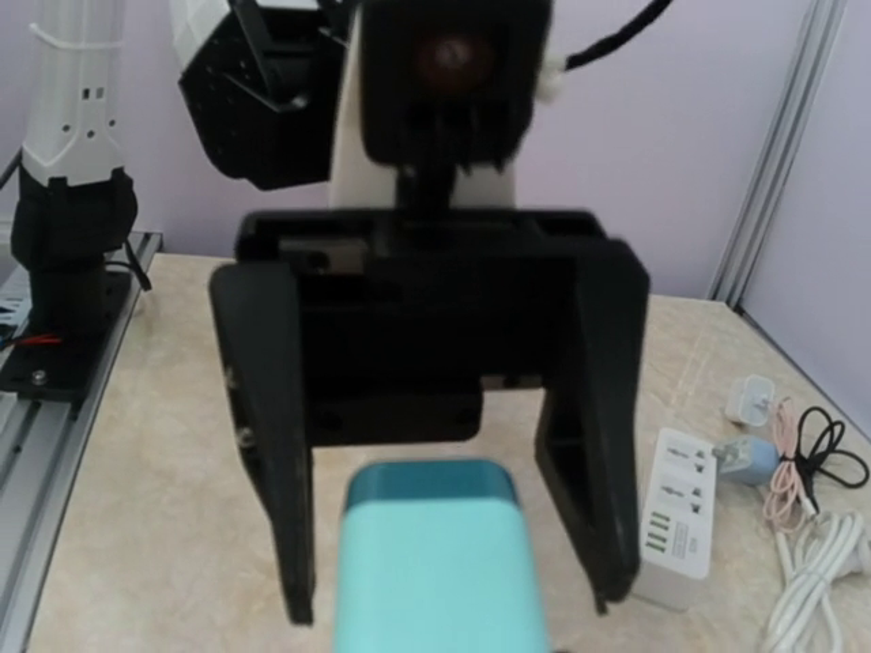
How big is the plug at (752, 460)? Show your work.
Physical size: about 4.7 cm
Edges: (717, 460), (779, 460)
Apparent size = 779 - 717 = 62 px
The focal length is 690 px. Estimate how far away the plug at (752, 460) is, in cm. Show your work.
Depth = focal length * physical size / apparent size = 690 * 4.7 / 62 = 52.3 cm
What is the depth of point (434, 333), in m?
0.185
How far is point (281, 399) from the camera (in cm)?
13.9
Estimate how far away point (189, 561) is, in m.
0.377
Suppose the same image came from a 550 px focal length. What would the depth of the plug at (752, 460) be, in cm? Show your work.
Depth = focal length * physical size / apparent size = 550 * 4.7 / 62 = 41.7 cm
